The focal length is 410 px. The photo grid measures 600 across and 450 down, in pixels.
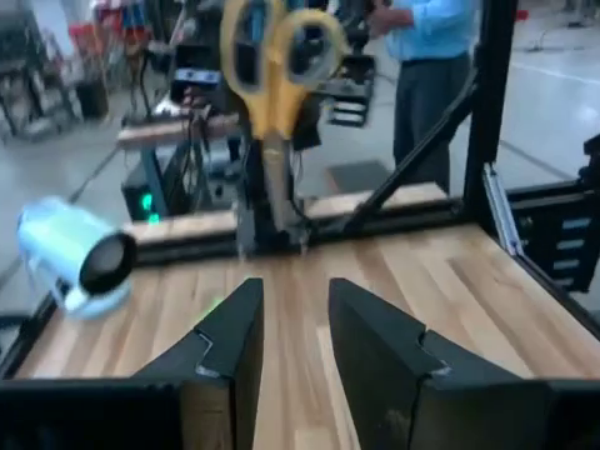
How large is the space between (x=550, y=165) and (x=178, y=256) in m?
2.948

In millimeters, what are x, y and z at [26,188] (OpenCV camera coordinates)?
(-2620, -354, 3657)

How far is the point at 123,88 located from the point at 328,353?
5.917 metres

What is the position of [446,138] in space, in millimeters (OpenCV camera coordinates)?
(229, -136, 655)

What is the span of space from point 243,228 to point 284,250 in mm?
97

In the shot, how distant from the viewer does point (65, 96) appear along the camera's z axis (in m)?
5.194

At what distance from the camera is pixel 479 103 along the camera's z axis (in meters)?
0.636

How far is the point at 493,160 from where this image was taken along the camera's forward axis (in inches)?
26.91

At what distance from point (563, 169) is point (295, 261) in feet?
9.192

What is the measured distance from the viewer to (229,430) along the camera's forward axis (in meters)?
0.055

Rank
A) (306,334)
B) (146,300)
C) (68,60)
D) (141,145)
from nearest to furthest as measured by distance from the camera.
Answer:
(306,334) → (146,300) → (141,145) → (68,60)

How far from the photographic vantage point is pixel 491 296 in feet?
1.874

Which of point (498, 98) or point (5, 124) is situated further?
point (5, 124)

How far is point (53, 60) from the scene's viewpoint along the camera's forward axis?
16.341ft

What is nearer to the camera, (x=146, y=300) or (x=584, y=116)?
(x=146, y=300)

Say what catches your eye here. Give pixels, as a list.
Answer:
- light blue shirt [436, 30]

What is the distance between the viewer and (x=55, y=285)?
576 millimetres

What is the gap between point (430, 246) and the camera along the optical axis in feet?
2.271
